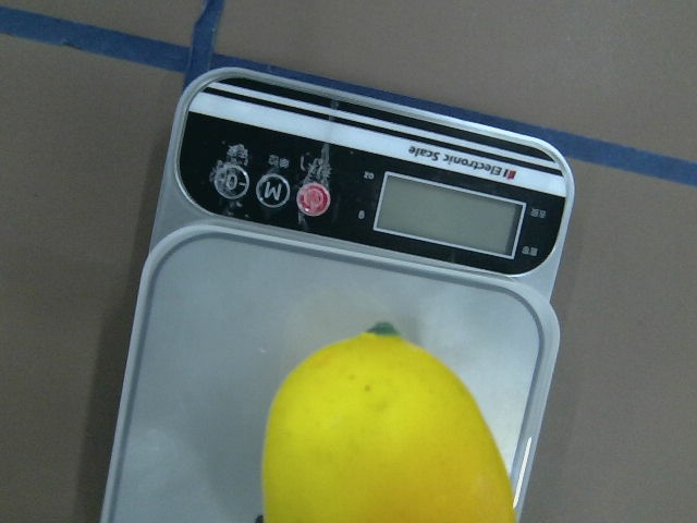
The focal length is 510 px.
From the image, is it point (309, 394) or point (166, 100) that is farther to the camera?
point (166, 100)

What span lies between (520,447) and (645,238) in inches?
4.06

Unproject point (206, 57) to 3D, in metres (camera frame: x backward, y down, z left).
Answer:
(-0.188, -0.077, 0.053)

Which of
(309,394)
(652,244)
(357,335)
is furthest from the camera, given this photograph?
(652,244)

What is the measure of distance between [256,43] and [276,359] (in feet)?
0.382

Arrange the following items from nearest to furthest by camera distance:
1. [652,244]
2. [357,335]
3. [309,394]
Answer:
[309,394] → [357,335] → [652,244]

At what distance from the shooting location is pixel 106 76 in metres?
0.185

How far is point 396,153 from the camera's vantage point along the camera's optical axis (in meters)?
0.176

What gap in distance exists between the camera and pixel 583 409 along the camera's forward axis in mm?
213

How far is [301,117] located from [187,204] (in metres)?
0.048

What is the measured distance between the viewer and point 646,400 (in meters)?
0.216

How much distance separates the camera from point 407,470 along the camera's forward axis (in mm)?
124

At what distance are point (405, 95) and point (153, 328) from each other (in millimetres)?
125

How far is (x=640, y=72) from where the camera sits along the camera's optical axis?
0.670 ft

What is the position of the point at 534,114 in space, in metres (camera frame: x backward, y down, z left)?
(-0.201, -0.059, -0.073)

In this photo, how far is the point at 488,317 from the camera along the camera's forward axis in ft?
0.562

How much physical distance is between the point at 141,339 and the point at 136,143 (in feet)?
0.247

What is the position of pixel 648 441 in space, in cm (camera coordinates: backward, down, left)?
(-21.8, 7.7, -13.0)

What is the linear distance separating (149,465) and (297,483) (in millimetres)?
63

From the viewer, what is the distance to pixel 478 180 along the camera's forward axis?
180mm

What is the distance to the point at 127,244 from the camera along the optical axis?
0.627 ft

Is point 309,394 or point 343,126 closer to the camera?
point 309,394
